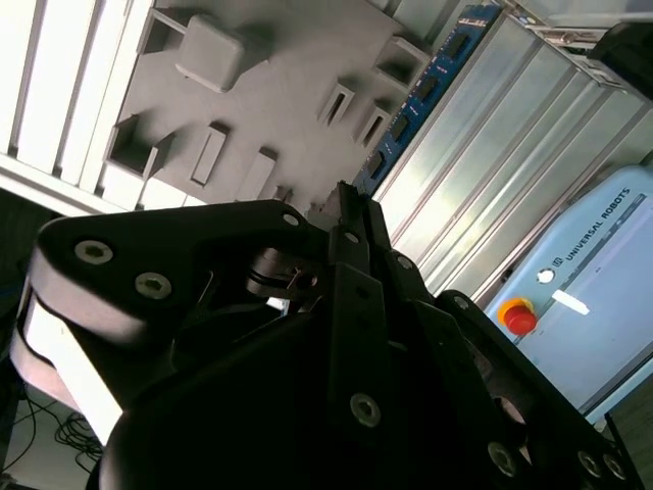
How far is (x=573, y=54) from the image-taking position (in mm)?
303

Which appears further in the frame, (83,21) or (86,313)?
(83,21)

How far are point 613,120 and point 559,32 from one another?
0.132 meters

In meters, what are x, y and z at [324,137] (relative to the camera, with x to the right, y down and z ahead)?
(0.000, -0.093, 0.356)

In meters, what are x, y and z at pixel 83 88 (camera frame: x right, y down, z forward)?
(-0.206, -0.132, 0.341)

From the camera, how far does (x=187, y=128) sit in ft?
1.153

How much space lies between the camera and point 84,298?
67 mm

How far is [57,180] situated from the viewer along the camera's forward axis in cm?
38.2

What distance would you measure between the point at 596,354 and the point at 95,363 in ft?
1.752

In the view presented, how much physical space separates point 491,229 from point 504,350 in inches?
12.90

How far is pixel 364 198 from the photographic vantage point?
0.511ft

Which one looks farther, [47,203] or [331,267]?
[47,203]

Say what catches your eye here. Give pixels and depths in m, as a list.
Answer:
- ram (429,92): 0.152 m
- tray (287,61): 0.326 m

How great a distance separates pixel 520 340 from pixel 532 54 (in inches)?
11.22

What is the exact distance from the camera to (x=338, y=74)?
33.1 cm

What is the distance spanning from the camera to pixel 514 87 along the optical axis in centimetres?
34.2

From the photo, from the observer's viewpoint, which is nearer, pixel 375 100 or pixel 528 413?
pixel 528 413

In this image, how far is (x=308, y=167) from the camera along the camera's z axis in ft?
1.212
